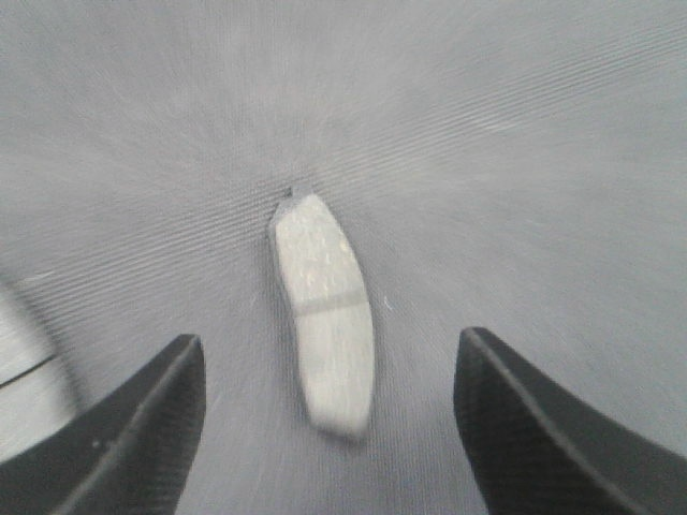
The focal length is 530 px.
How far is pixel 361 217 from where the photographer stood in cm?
25.4

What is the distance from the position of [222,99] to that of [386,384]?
15.6cm

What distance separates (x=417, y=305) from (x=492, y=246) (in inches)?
1.87

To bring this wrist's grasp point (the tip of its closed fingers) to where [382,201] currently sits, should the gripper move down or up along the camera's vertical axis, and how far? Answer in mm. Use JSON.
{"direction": "up", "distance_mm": 47}

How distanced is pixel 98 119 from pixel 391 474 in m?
0.210

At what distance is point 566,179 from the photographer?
0.876ft

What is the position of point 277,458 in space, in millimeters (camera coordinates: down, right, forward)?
(97, -24, 231)

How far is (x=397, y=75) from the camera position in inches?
10.56

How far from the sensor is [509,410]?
0.091 meters

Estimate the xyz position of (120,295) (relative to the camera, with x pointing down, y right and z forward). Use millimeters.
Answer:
(27, -94, 237)

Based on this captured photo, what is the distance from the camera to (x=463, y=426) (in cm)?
11.4

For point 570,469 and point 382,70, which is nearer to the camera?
point 570,469

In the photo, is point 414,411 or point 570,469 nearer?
point 570,469

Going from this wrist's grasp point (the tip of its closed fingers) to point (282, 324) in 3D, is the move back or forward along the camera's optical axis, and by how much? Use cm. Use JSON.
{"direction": "forward", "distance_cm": 12.1}

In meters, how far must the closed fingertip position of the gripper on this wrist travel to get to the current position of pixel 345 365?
0.111

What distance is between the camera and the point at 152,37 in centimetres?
25.9

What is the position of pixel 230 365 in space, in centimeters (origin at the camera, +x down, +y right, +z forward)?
(5.8, -4.6, 23.6)

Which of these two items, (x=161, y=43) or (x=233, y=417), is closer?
(x=233, y=417)

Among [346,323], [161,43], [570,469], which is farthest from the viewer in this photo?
[161,43]

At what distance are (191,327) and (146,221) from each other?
0.174 feet

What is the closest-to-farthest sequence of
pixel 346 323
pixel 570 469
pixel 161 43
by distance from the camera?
1. pixel 570 469
2. pixel 346 323
3. pixel 161 43

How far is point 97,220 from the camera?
0.241 m

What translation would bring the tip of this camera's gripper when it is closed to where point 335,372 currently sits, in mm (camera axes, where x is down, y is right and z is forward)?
(29, 1, 107)

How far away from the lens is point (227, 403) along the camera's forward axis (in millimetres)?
233

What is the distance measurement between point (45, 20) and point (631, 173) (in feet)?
0.981

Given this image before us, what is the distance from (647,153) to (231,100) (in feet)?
0.698

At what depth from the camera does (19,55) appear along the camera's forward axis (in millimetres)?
251
